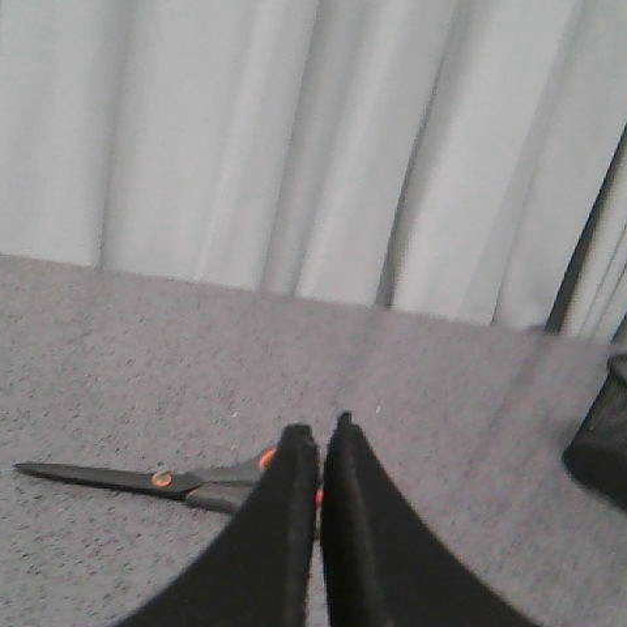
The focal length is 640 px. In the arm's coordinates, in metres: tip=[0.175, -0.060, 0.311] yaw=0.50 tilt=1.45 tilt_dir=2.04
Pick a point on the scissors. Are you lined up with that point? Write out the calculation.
Scissors: at (156, 480)
Where the gripper would land if it went straight down: below the picture
Gap right in the picture ≈ -0.039 m
Gap up in the picture ≈ 0.194 m
Picture right, in the arm's axes = (cos(yaw), sin(yaw)) = (cos(0.50), sin(0.50)) = (0.878, 0.479)
Picture up, in the arm's axes = (-sin(yaw), cos(yaw)) = (-0.479, 0.878)
Move = gap right * picture right + gap up * picture up = -0.039 * (0.878, 0.479) + 0.194 * (-0.479, 0.878) = (-0.127, 0.152) m
New position = tip + move = (0.175, -0.060) + (-0.127, 0.152) = (0.048, 0.092) m
Length of the move = sqrt((-0.127)^2 + 0.152^2) = 0.198 m
Lined up (within 0.02 m)? 0.198 >= 0.02, so no
